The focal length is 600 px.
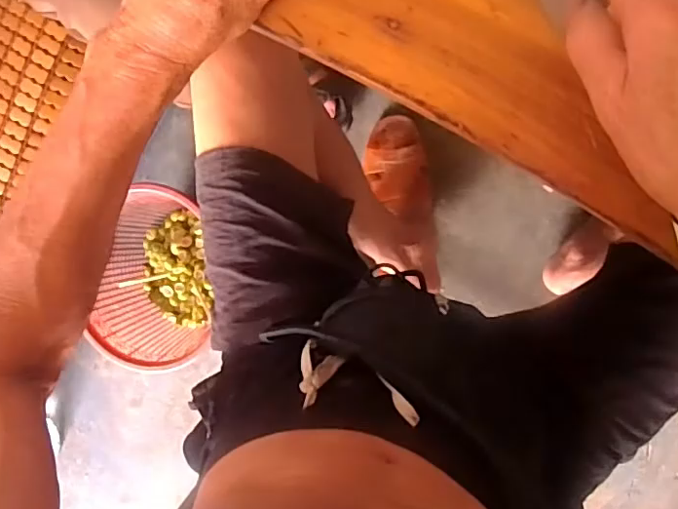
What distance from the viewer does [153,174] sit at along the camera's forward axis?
103.0 centimetres

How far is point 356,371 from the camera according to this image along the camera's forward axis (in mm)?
476

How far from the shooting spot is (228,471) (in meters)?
0.419

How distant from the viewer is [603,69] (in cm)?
20.9

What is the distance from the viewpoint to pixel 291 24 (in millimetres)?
290

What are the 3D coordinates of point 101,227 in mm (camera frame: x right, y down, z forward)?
(-129, -14, 308)

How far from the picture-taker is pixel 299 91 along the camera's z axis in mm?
573

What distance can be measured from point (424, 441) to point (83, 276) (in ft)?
0.896

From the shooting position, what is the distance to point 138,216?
946mm

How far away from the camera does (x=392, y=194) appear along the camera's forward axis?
89.6 cm

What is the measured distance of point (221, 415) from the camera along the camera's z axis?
0.515 m

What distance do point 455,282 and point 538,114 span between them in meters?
0.660

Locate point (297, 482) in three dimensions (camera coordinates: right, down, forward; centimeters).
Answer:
(-2.7, 15.8, 39.4)

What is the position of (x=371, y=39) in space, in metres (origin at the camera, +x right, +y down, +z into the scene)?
(0.017, -0.106, 0.284)
